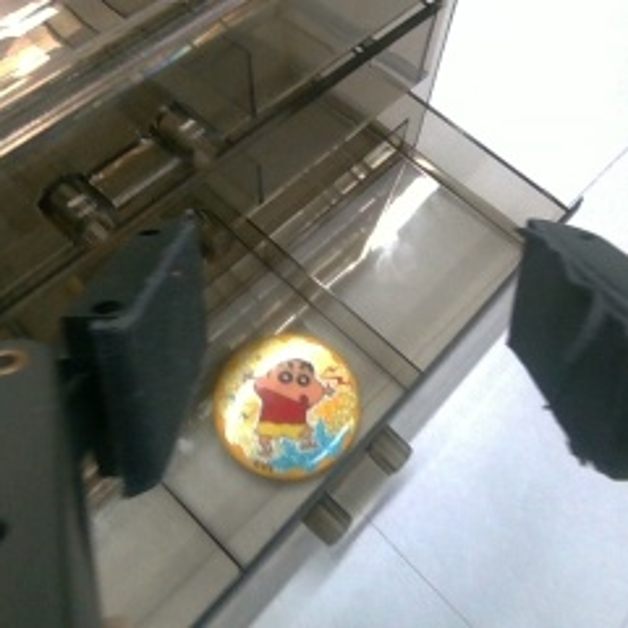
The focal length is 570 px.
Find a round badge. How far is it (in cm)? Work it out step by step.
Location: (286, 393)
Edges: (213, 406), (357, 406)
Span in the image = 357 - 213 = 144 px
Actual span ≈ 4.3 cm
Distance from the camera = focal length · actual span / span in the image = 570 · 4.3 / 144 = 17.0 cm
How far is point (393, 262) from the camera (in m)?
0.20
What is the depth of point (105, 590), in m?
0.15
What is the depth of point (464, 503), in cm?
16.6
